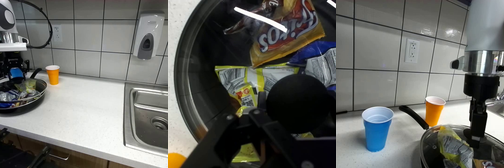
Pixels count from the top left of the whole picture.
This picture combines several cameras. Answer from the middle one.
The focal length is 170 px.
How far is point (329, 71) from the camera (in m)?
0.223
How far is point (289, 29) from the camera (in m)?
0.244
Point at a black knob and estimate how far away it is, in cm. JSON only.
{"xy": [297, 102], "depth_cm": 15.0}
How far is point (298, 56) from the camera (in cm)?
24.8
